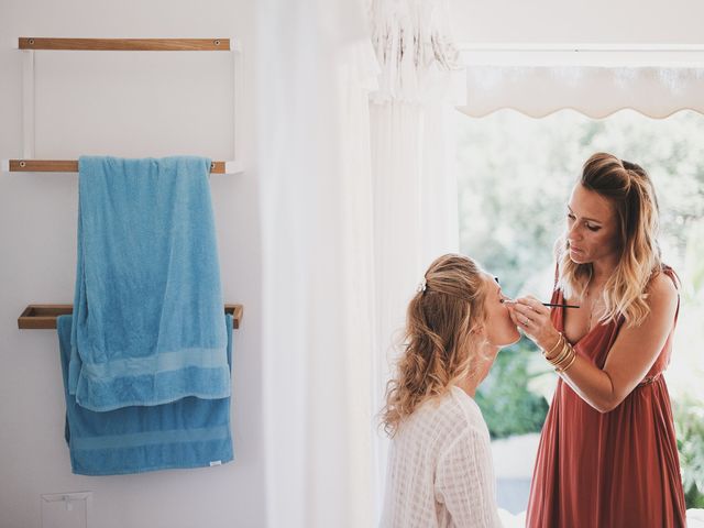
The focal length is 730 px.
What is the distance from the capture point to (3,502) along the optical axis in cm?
188

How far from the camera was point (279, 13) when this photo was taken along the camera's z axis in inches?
49.9

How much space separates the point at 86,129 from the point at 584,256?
1.23m

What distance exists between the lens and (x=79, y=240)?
1725 mm

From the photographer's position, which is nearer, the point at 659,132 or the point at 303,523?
the point at 303,523

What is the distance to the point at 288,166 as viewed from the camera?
1300 millimetres

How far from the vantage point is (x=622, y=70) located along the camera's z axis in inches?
82.0

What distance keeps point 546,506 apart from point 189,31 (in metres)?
1.43

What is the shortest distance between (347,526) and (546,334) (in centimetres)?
51

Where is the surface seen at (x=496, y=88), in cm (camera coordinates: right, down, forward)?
(41, -49, 206)

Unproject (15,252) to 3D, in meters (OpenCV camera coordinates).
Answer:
(-0.84, -0.03, 1.84)

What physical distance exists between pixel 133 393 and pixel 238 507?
1.47 feet

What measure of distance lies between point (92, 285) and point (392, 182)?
29.5 inches

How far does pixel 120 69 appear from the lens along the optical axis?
1.83m

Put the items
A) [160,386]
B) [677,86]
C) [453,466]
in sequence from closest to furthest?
[453,466], [160,386], [677,86]

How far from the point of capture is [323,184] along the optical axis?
124 centimetres

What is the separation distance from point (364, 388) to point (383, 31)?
843 mm

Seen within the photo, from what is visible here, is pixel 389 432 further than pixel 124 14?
No

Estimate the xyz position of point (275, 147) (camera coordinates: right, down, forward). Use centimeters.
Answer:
(-14, -21, 134)

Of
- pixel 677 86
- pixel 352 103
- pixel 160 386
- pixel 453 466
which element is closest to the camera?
pixel 453 466

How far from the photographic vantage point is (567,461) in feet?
5.30

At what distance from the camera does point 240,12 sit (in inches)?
73.4

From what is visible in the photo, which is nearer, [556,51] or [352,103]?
[352,103]
